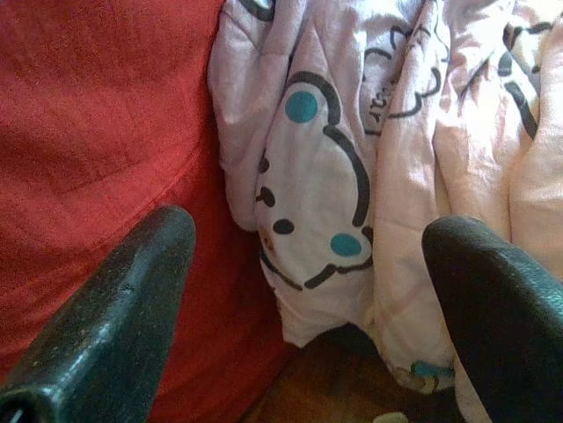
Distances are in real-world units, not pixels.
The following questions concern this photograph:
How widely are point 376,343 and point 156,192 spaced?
0.27 m

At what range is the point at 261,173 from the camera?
13.49 inches

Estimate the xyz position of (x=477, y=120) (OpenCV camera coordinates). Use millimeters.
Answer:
(158, -72, 285)

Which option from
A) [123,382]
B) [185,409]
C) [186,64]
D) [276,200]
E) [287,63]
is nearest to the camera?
[123,382]

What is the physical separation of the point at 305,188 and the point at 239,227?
146mm

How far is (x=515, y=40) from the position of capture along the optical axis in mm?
344

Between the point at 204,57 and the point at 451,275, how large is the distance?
10.73 inches

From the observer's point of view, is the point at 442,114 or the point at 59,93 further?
the point at 442,114

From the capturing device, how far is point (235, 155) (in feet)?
1.15

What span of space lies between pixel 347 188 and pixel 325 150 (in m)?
0.04

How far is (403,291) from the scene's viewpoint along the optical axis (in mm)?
313

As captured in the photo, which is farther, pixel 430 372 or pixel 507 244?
pixel 430 372

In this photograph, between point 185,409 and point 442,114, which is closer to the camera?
point 442,114

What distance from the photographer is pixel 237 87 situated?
31.0 cm

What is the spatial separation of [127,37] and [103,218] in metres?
0.12

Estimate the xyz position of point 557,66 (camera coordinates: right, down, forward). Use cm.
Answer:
(23.1, -12.0, 29.5)

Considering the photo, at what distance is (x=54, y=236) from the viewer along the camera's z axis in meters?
0.22

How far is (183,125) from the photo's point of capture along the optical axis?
293 millimetres

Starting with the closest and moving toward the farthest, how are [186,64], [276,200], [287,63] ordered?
1. [186,64]
2. [287,63]
3. [276,200]

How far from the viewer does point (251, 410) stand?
1.923ft

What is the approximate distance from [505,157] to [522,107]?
5.4cm

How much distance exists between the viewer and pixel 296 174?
1.065 feet

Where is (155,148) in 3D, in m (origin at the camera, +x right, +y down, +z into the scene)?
(-0.095, -0.046, 0.268)
